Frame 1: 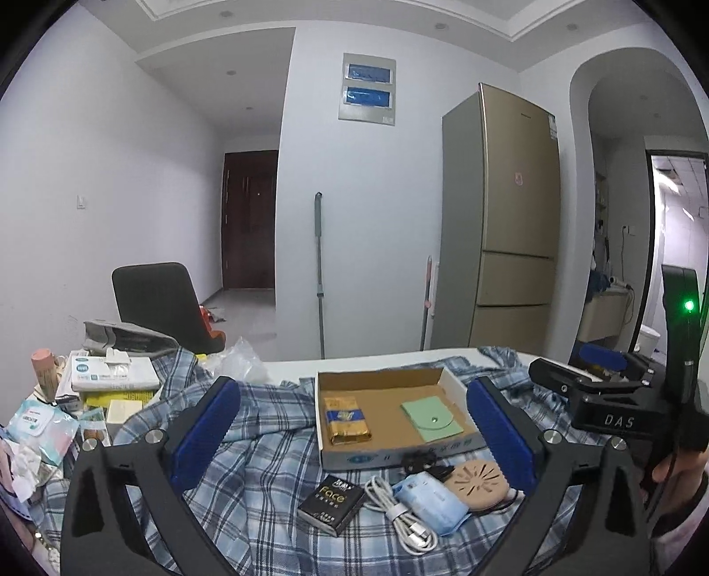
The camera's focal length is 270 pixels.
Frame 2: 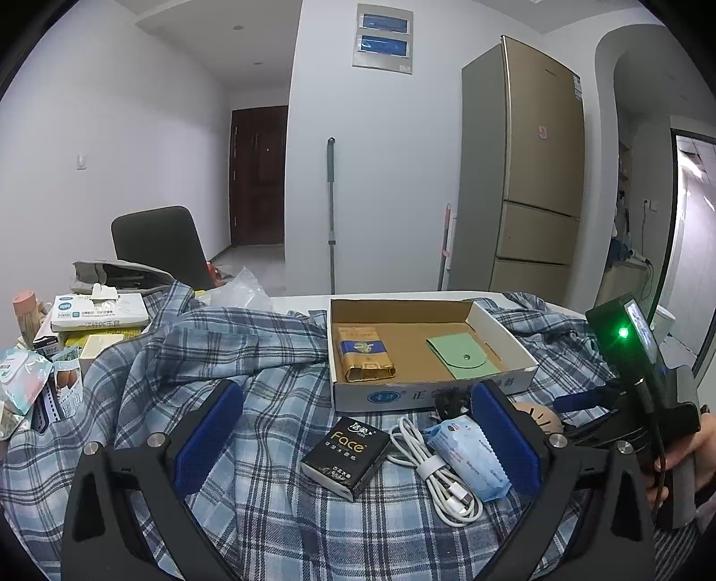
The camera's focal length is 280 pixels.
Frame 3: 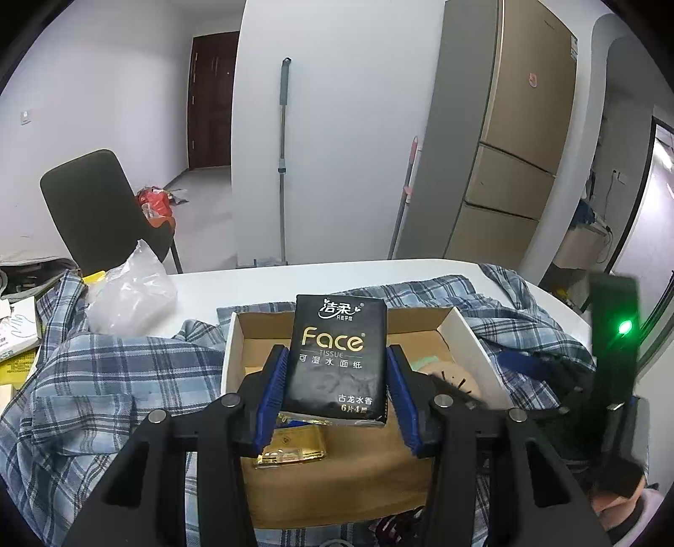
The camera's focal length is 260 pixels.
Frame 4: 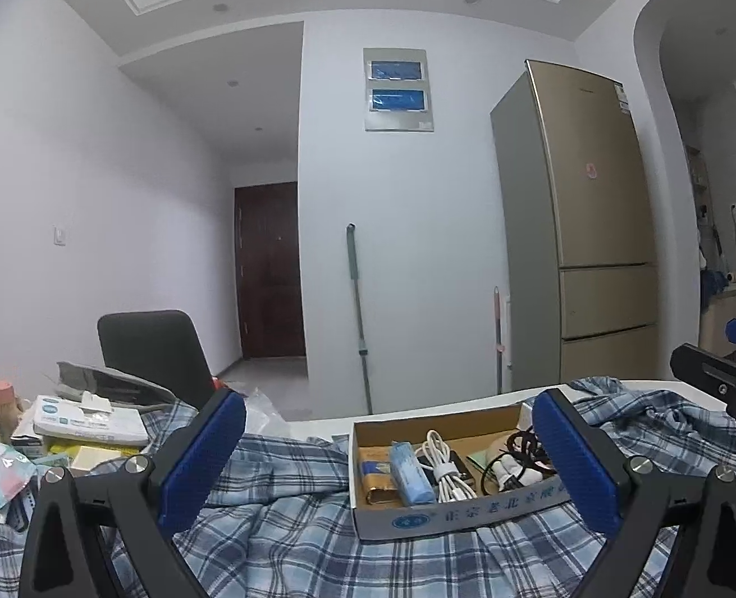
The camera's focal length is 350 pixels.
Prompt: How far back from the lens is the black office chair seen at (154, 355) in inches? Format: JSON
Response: {"value_in": 33.6}

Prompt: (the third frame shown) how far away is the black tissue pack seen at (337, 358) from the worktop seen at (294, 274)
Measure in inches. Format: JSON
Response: {"value_in": 10.4}

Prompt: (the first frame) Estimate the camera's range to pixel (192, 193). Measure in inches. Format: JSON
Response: {"value_in": 105.2}

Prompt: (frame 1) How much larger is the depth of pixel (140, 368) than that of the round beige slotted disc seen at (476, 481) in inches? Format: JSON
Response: {"value_in": 4.8}

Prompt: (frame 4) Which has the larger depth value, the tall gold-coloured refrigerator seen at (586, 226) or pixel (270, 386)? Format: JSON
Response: {"value": "pixel (270, 386)"}

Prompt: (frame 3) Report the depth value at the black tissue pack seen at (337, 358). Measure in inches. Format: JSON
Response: {"value_in": 4.4}

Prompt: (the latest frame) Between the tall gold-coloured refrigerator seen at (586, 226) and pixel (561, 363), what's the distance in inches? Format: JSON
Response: {"value_in": 19.8}

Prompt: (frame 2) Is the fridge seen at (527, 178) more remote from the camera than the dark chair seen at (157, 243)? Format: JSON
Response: {"value": true}

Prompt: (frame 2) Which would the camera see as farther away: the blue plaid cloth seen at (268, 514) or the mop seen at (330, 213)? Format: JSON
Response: {"value": "mop"}

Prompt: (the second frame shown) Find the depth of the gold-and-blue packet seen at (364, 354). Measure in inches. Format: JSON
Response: {"value_in": 12.5}

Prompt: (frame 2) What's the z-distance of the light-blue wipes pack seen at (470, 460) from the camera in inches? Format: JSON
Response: {"value_in": 6.4}

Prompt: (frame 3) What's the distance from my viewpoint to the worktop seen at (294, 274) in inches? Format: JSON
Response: {"value_in": 14.4}

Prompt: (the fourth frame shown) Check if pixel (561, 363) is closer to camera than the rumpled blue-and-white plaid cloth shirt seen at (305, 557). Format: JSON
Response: {"value": false}

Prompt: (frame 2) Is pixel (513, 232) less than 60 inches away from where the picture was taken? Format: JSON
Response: {"value": true}

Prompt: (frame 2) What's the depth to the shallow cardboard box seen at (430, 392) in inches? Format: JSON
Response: {"value_in": 9.9}

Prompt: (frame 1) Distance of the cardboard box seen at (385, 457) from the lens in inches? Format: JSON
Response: {"value_in": 11.4}

